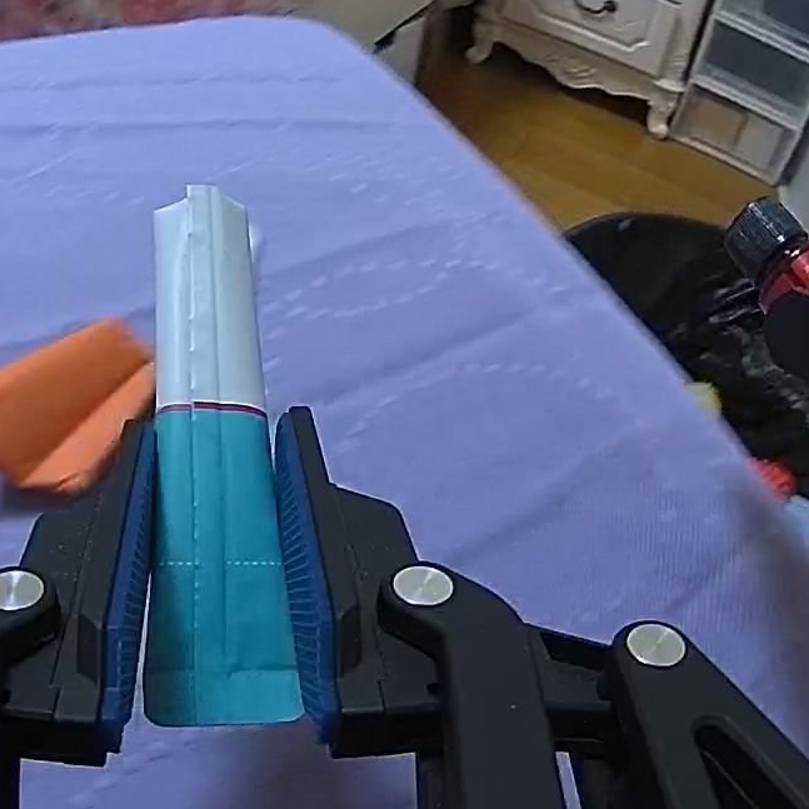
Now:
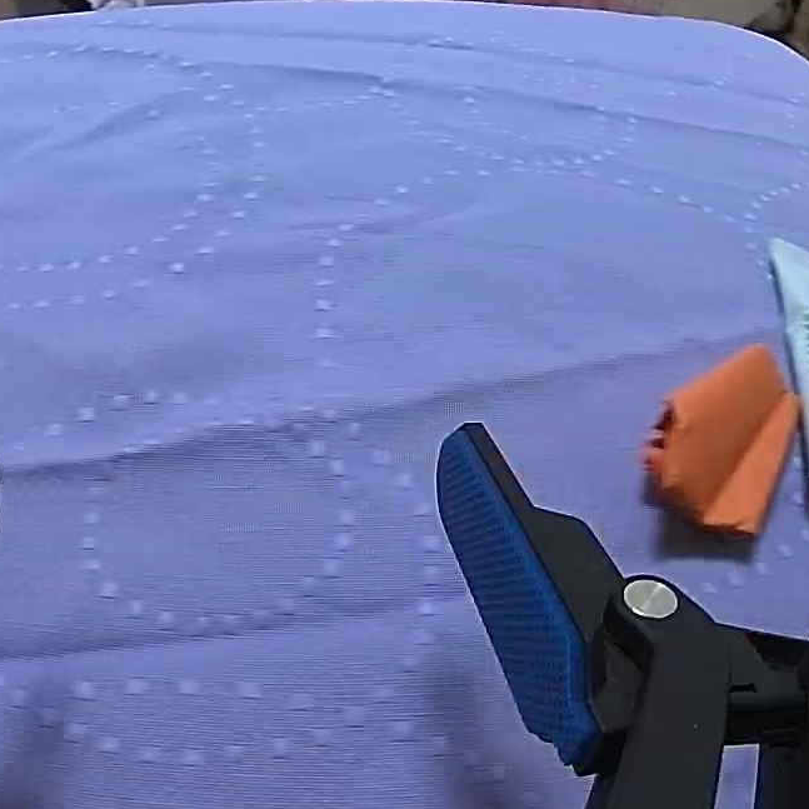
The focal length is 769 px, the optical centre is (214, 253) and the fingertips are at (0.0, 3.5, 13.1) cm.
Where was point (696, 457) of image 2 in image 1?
[2, 426]
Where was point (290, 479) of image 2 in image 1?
out of view
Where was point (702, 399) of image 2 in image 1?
[18, 375]
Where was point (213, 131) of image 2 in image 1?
out of view
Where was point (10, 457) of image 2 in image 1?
out of view
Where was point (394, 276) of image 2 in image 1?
out of view
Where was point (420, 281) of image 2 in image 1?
out of view
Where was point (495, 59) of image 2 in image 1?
out of view
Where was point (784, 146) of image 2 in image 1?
[261, 124]
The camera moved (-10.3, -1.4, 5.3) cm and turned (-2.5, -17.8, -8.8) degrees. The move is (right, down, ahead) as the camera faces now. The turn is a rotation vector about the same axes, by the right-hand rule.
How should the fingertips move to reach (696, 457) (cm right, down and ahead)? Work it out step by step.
Same point in image 1: (2, 426)
Lens distortion: too large to triangulate
Depth by eye ≈ 13.7 cm
Right of the camera ≈ 10.3 cm
Down from the camera ≈ 4.4 cm
Offset = (right, down, depth) − fingertips = (10.3, 4.4, 13.7) − (0.0, 3.5, 13.1) = (10.3, 0.9, 0.6) cm
Between the fingers? no
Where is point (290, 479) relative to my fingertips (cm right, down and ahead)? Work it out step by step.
Same point in image 1: out of view, so can't triangulate
Depth by eye ≈ 16.2 cm
Right of the camera ≈ 1.7 cm
Down from the camera ≈ 4.9 cm
Offset = (right, down, depth) − fingertips = (1.7, 4.9, 16.2) − (0.0, 3.5, 13.1) = (1.7, 1.4, 3.1) cm
Between the fingers? no
